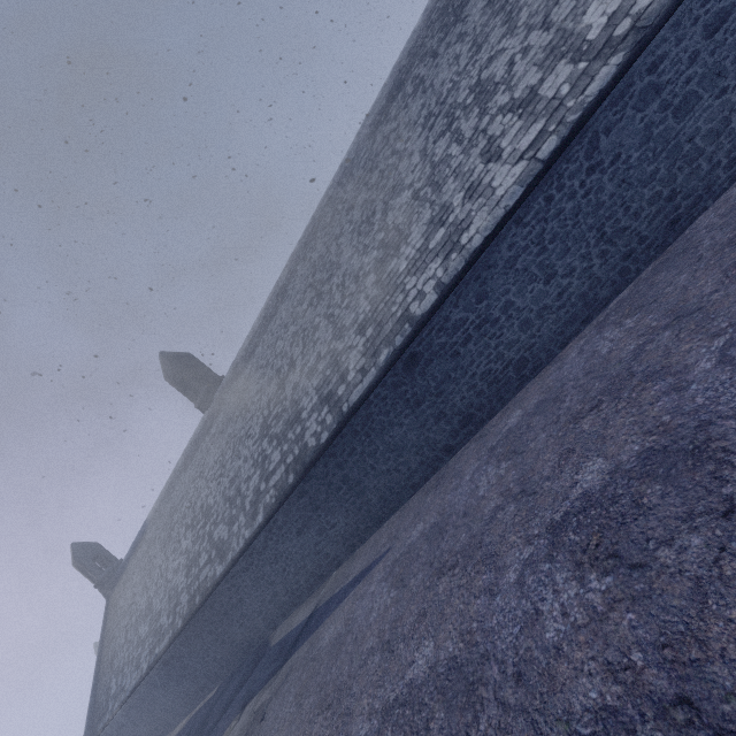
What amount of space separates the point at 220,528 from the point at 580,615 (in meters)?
14.4

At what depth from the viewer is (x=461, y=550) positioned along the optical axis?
19.8 feet

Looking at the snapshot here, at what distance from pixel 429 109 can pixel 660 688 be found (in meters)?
12.4

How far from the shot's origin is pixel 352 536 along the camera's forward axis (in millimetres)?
11438

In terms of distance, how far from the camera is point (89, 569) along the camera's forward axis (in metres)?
26.8

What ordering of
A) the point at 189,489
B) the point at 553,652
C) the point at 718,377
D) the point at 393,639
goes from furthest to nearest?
the point at 189,489, the point at 393,639, the point at 718,377, the point at 553,652

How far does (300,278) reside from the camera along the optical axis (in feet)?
49.2

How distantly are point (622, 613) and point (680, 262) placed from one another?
5.90 metres

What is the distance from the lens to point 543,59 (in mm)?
7707

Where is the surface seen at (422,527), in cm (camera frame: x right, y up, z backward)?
(121, -353, -816)

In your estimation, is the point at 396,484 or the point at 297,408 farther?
the point at 297,408

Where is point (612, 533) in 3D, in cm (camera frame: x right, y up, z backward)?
(246, -166, -371)

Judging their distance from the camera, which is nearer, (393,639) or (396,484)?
(393,639)

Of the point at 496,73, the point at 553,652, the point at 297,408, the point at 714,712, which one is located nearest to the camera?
the point at 714,712

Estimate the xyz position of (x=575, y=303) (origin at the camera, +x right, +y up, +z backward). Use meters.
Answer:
(4.39, 1.37, -7.78)

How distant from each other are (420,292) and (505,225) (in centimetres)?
231

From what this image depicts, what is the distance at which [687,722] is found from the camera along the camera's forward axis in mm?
2275

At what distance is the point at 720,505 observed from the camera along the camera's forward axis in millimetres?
2982

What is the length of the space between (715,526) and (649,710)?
4.67 feet

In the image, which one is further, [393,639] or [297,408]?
[297,408]

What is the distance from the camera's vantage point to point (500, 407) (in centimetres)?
891

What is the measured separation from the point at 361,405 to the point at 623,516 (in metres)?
6.78

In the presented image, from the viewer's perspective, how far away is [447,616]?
202 inches
